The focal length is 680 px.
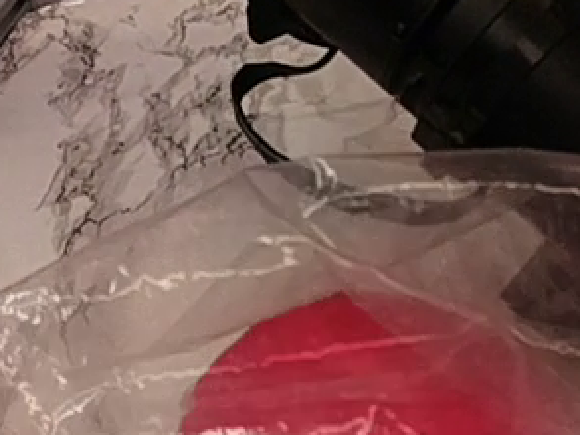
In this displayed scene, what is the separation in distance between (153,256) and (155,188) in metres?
0.047

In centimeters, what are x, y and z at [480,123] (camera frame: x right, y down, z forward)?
(4.0, -2.0, 14.1)

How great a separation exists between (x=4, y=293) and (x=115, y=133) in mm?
101

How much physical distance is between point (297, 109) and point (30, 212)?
0.121 metres

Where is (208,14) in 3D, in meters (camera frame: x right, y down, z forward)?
(-0.050, -0.119, 0.390)

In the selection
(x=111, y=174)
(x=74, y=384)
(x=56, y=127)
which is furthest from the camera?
(x=56, y=127)

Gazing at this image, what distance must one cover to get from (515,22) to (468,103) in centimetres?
2.0

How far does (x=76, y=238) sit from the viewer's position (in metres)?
0.246

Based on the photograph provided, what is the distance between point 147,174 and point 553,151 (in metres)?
0.177

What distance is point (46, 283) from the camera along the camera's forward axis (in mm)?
223

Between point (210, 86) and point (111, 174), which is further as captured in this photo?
point (210, 86)

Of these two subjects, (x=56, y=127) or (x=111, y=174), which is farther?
(x=56, y=127)

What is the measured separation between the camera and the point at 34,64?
1.212 feet

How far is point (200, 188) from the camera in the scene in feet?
0.854

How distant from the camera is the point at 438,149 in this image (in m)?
0.156

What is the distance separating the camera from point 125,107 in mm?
315

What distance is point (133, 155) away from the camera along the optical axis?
11.13 inches

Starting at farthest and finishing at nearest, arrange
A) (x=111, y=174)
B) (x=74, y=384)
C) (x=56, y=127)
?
(x=56, y=127) → (x=111, y=174) → (x=74, y=384)

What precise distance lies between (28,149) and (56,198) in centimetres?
4.7

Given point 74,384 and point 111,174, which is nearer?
point 74,384

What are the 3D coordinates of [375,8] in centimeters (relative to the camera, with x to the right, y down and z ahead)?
(1.8, -4.6, 14.5)

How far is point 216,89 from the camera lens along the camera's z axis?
1.042ft

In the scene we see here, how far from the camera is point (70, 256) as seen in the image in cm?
23.4
